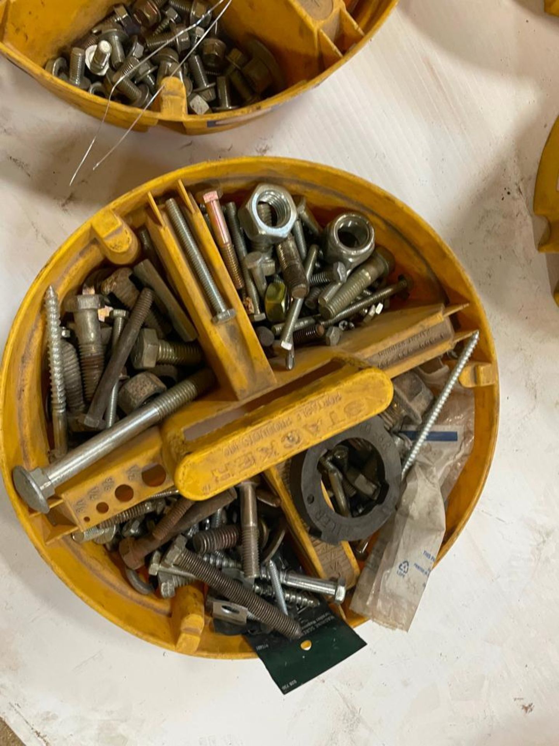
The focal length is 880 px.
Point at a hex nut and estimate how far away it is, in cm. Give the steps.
Pixel: (278, 208)
Edges: (259, 242), (279, 186)
Size in pixels = √((279 - 259)² + (242 - 186)²) = 59 px
Physical size ≈ 3.2 cm
Depth = focal length × physical size / size in pixels = 880 × 3.2 / 59 = 47.7 cm
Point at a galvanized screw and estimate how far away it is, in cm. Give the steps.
Pixel: (56, 373)
Edges: (51, 285), (61, 455)
Size in pixels = √((61 - 51)² + (455 - 285)²) = 170 px
Physical size ≈ 8.9 cm
Depth = focal length × physical size / size in pixels = 880 × 8.9 / 170 = 46.1 cm
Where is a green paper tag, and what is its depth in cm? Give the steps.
Pixel: (302, 653)
Edges: (264, 664), (353, 630)
Size in pixels = √((353 - 264)² + (664 - 630)²) = 95 px
Physical size ≈ 5.3 cm
Depth = focal length × physical size / size in pixels = 880 × 5.3 / 95 = 49.1 cm
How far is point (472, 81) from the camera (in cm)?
57.7
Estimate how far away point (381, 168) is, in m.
0.564
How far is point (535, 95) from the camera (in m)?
0.585
